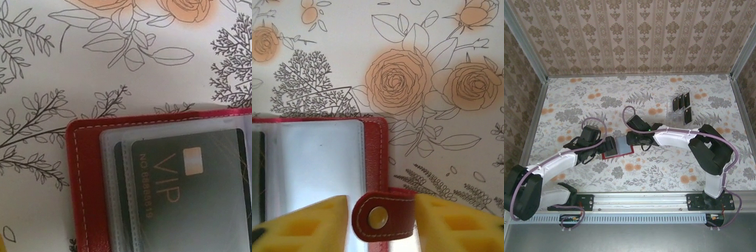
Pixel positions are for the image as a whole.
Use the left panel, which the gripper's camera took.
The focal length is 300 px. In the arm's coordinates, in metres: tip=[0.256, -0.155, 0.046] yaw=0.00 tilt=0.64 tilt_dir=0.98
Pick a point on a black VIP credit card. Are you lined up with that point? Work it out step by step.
Black VIP credit card: pixel (195, 219)
Where the gripper would land if it went straight down: (130, 228)
Offset right in the picture ≈ 0.029 m
Offset up in the picture ≈ 0.001 m
Picture right, in the arm's axes = (cos(yaw), sin(yaw)) = (cos(0.00), sin(0.00)) = (1.000, 0.000)
Picture up, in the arm's axes = (-sin(yaw), cos(yaw)) = (0.000, 1.000)
Move = offset right · picture right + offset up · picture up = 0.029 · (1.000, 0.000) + 0.001 · (0.000, 1.000) = (0.029, 0.001) m
Target = tip + move = (0.256, -0.155) + (0.029, 0.001) = (0.285, -0.154) m
Distance to move = √(0.029² + 0.001²) = 0.029 m
Lined up (within 0.02 m)? 0.029 ≥ 0.02, so no
